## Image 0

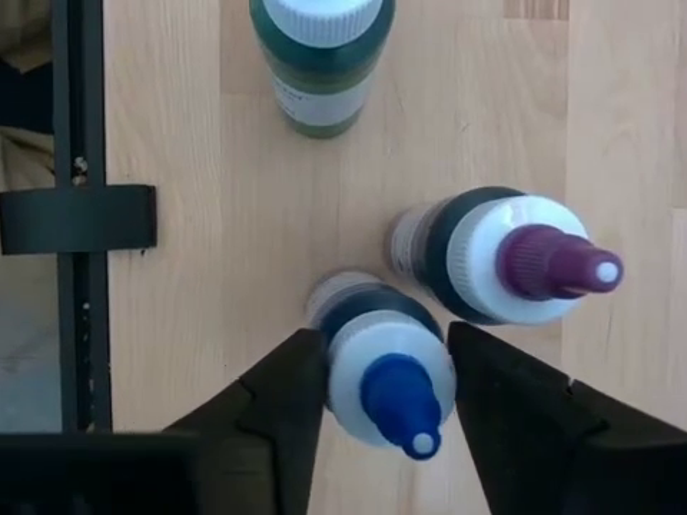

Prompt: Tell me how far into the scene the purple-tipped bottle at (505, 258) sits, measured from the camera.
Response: 8.9 cm.

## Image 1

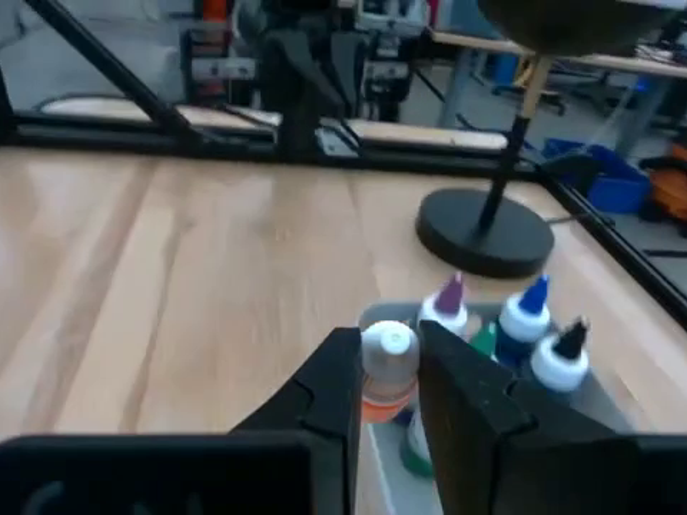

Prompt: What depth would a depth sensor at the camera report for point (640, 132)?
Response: 268.5 cm.

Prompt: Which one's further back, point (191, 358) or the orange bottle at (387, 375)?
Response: Point (191, 358).

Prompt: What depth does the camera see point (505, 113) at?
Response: 342.9 cm.

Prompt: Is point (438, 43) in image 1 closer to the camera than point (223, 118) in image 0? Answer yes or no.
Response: No.

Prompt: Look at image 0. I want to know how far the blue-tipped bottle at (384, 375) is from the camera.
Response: 8.5 cm.

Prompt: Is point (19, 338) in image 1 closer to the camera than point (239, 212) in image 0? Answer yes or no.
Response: No.

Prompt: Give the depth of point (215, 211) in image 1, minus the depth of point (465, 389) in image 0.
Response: 40.6 cm.

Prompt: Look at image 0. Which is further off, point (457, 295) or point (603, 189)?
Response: Point (603, 189).

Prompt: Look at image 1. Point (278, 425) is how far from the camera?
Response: 6.0 cm.

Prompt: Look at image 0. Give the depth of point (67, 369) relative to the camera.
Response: 17.9 cm.

